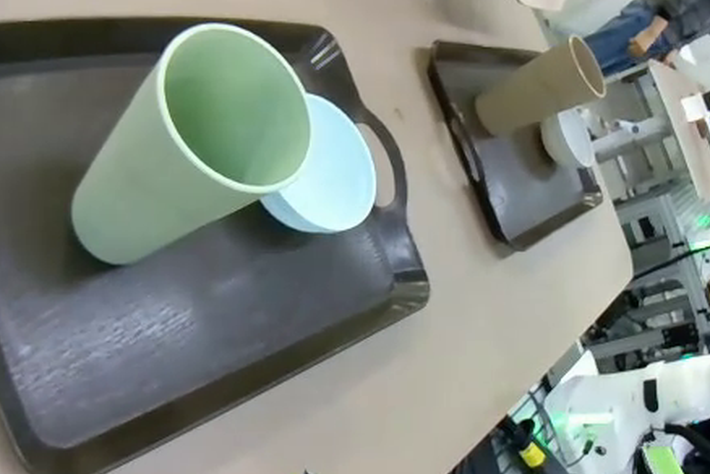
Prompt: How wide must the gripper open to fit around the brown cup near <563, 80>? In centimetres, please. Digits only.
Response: 7.2

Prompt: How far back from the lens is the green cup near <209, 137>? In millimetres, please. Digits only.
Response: 321

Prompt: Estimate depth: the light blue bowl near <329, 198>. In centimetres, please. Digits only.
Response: 43.4

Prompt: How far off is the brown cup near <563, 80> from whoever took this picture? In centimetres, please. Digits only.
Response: 68.1

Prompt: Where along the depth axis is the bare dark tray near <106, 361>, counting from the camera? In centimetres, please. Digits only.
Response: 31.9

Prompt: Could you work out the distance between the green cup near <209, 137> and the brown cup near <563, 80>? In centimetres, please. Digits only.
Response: 48.1

